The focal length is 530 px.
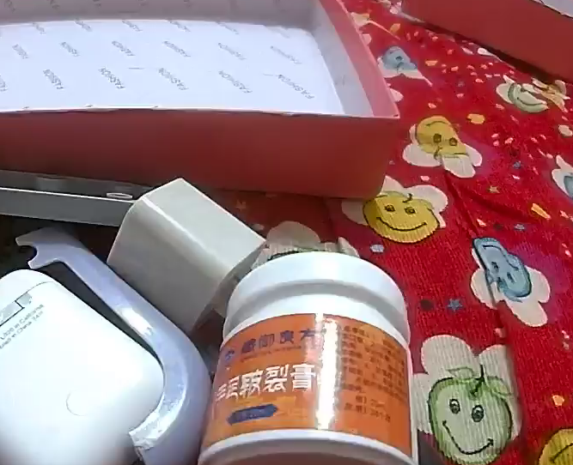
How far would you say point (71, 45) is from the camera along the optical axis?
24.8cm

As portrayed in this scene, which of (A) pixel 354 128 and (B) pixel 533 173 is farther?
(B) pixel 533 173

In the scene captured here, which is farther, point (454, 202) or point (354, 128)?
point (454, 202)

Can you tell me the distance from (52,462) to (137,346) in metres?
0.031

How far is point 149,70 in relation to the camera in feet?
0.754

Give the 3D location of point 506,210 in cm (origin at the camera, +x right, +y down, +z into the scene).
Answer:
(8.4, -1.0, 18.8)

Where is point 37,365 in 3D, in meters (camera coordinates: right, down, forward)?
(-0.049, 0.026, 0.095)

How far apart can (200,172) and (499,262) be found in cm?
10.2

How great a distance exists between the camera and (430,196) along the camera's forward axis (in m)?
0.190

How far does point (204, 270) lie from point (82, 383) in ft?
0.123

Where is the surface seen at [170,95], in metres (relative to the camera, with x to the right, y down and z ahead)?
(-0.047, -0.058, 0.213)

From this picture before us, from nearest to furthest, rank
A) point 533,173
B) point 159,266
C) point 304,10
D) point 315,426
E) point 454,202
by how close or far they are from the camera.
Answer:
point 315,426, point 159,266, point 454,202, point 533,173, point 304,10

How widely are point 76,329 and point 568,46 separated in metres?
0.396

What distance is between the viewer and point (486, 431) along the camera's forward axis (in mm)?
123

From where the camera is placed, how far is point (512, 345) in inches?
5.43

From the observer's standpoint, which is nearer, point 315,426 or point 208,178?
point 315,426

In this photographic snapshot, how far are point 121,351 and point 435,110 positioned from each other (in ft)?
0.603

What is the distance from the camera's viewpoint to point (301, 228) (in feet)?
0.549

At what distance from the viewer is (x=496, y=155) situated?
22.2 cm

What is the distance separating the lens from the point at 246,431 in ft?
0.260

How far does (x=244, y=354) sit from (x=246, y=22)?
0.804ft

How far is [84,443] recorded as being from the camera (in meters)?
0.086

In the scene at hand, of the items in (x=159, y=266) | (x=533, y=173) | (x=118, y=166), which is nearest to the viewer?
(x=159, y=266)
